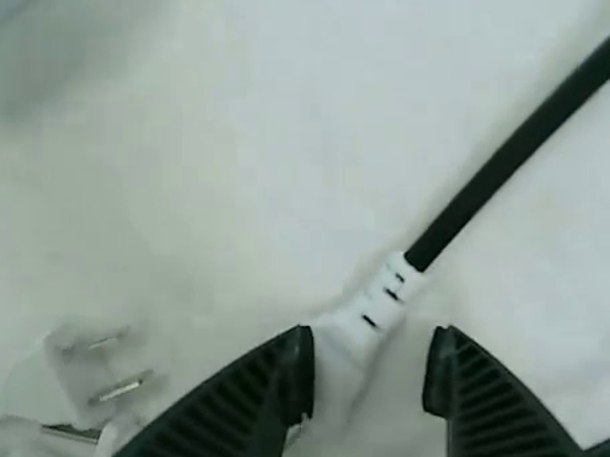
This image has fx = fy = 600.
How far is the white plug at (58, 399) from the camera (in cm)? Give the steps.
Physical size ≈ 1.9 cm
Opposite edges: (30, 353), (76, 428)
Size in the image = √((76 − 30)² + (428 − 353)²) = 88 px
Distance = focal length × physical size ÷ size in the image = 600 × 1.9 ÷ 88 = 13.0 cm
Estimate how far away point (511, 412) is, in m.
0.101
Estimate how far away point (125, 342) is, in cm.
13.7
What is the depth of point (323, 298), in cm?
12.6
